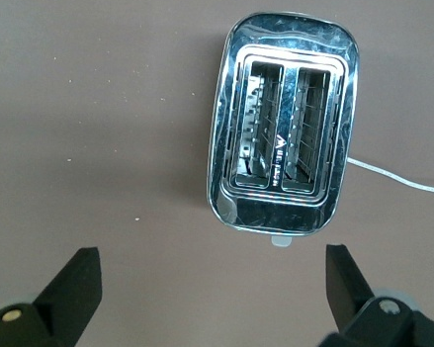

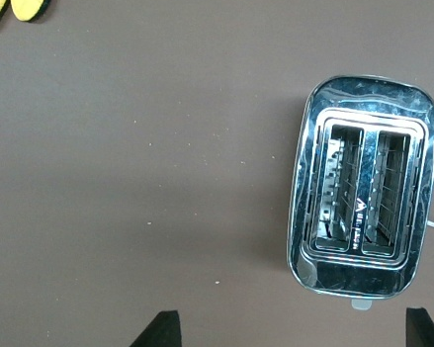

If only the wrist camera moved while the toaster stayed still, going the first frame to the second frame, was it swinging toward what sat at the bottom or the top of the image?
The top
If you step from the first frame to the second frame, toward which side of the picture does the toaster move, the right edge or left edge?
Right edge
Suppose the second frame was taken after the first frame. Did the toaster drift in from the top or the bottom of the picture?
The top
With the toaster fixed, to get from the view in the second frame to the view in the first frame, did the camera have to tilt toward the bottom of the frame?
Yes
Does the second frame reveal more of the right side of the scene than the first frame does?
No
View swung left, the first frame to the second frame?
Yes
